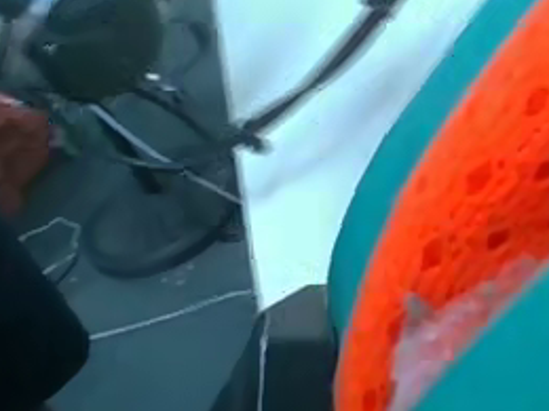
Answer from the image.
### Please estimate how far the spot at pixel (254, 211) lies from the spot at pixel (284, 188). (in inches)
0.8 in.

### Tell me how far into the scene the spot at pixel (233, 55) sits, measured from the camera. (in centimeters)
55.8 cm.

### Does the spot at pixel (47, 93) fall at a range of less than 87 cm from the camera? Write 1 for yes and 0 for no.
1

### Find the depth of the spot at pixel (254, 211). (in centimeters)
42.8 cm.

